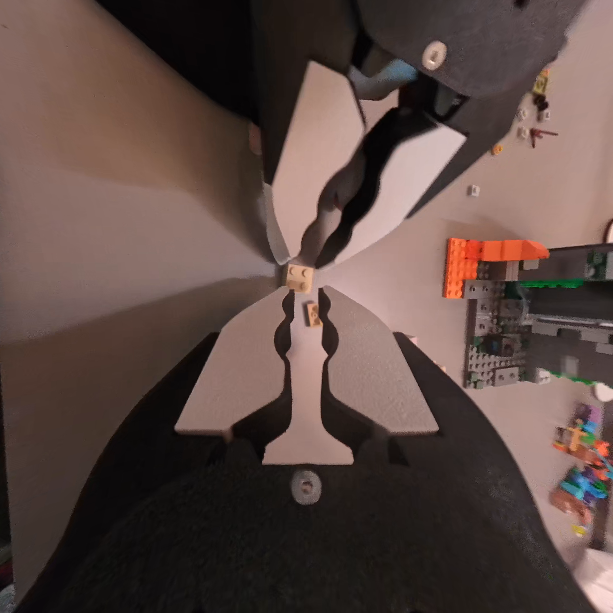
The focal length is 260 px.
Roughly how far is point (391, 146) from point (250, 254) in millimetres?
90

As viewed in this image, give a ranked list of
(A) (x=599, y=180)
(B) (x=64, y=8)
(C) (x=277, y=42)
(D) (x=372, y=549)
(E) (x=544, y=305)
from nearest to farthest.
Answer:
(D) (x=372, y=549)
(C) (x=277, y=42)
(B) (x=64, y=8)
(E) (x=544, y=305)
(A) (x=599, y=180)

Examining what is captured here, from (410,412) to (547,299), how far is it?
0.819ft

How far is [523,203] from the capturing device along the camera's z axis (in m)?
0.240

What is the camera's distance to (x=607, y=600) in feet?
0.996

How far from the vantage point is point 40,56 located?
0.364 ft

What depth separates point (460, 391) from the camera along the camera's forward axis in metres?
0.073

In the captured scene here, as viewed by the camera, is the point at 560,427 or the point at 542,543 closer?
the point at 542,543

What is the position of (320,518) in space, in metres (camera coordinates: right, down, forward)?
(0.002, 0.037, 0.045)

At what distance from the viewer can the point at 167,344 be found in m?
0.140

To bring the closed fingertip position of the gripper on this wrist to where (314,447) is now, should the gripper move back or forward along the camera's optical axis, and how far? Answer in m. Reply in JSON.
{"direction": "forward", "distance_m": 0.034}

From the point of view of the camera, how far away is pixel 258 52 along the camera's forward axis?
7.1 cm

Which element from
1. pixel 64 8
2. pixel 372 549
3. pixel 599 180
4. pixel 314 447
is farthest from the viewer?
pixel 599 180

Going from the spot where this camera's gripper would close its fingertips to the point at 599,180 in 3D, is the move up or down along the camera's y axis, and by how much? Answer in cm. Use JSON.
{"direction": "up", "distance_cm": 13.1}

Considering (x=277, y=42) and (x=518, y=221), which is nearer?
(x=277, y=42)

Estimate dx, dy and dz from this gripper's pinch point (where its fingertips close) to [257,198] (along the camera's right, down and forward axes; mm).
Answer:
(-29, -55, 7)

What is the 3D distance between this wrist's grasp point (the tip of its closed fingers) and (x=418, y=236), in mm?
111

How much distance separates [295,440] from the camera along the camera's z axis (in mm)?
173

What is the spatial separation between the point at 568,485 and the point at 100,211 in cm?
50.9

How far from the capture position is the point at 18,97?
0.110 metres

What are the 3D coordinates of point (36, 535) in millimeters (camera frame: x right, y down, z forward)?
(-131, 111, 124)

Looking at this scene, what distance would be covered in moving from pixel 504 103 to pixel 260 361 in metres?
0.125

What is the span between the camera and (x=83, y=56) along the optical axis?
116mm

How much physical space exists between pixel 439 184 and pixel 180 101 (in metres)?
0.135

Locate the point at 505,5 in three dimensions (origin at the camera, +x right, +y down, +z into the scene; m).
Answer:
(0.053, -0.080, 0.069)

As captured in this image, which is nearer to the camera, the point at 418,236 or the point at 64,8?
the point at 64,8

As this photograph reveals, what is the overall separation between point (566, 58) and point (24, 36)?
1.344ft
